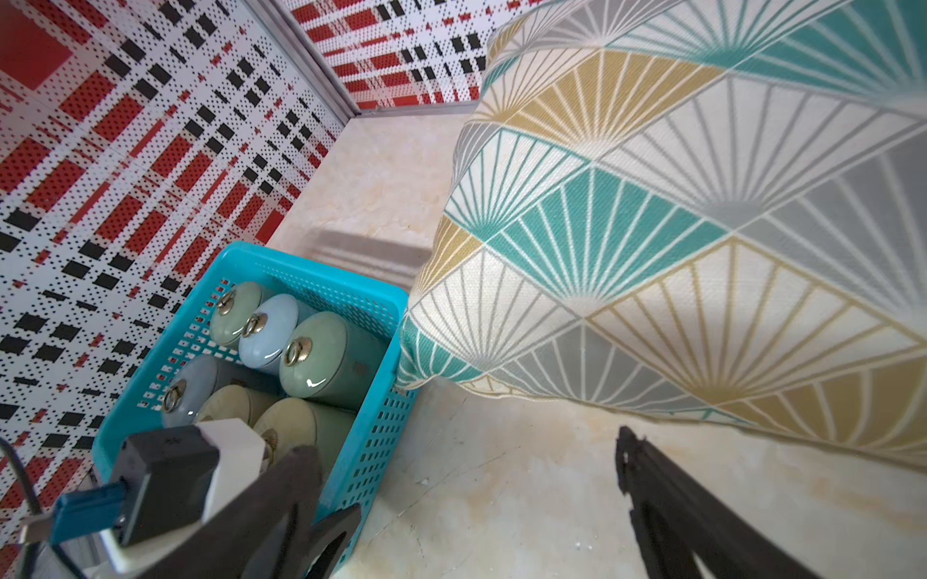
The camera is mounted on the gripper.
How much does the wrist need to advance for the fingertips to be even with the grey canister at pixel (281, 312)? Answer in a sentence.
Along the tool axis, the grey canister at pixel (281, 312) sits beyond the tool tip by 218 millimetres.
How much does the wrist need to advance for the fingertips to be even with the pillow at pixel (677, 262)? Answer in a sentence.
Along the tool axis, the pillow sits beyond the tool tip by 56 millimetres.
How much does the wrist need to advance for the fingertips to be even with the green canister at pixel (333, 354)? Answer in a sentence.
Along the tool axis, the green canister at pixel (333, 354) sits beyond the tool tip by 170 millimetres.
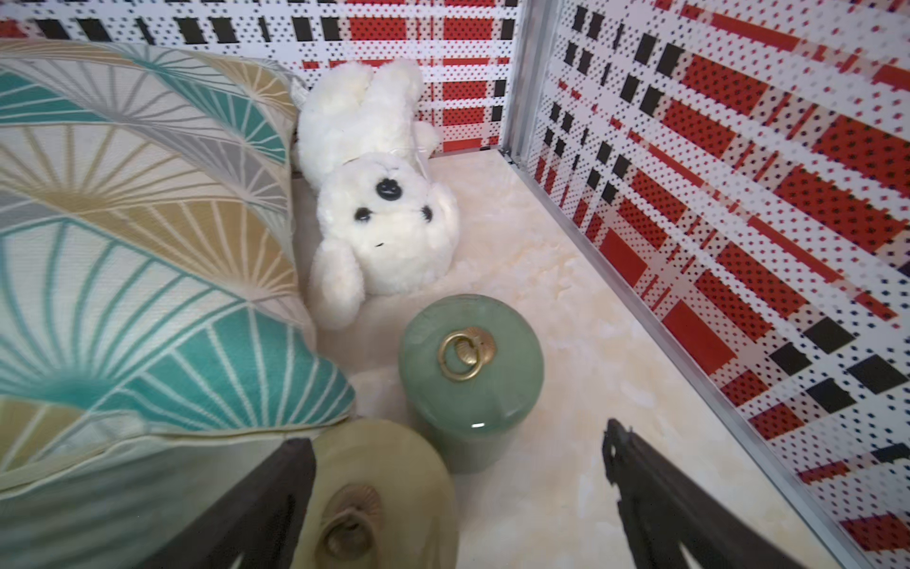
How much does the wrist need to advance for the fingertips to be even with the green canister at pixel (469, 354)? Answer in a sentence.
Along the tool axis, the green canister sits beyond the tool tip by 74 millimetres.
